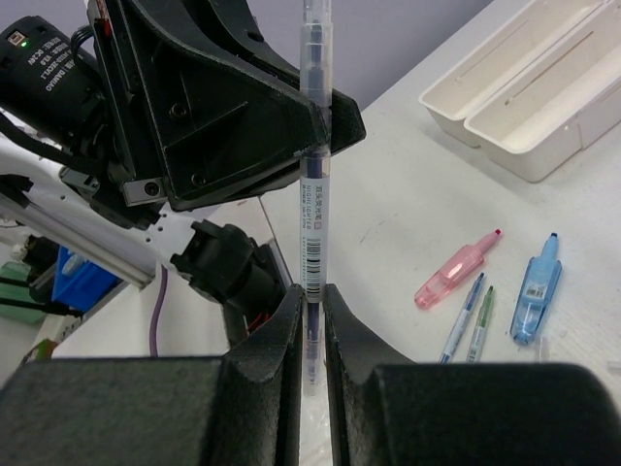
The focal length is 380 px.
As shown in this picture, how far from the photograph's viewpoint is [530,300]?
33.6 centimetres

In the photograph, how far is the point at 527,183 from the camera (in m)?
0.418

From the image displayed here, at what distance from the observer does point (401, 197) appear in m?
0.516

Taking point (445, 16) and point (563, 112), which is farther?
point (445, 16)

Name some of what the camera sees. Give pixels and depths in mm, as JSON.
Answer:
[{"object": "pink highlighter", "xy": [456, 273], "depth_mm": 394}]

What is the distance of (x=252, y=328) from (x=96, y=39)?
0.412m

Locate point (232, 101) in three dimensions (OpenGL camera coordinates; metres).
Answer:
(-0.029, 0.047, -0.130)

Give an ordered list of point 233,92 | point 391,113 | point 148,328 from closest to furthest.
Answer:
point 233,92
point 391,113
point 148,328

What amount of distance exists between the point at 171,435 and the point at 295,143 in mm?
94

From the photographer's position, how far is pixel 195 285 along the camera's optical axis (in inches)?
17.58

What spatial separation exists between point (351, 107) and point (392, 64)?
66.6cm

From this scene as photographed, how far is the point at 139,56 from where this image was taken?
14.7cm

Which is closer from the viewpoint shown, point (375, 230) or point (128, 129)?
point (128, 129)

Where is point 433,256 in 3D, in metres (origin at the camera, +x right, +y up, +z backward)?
(0.131, -0.020, -0.435)

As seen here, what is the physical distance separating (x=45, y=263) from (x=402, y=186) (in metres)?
1.340

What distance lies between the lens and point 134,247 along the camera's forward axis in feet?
2.467

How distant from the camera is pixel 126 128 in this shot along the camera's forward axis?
16.1cm

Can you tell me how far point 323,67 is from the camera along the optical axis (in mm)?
112
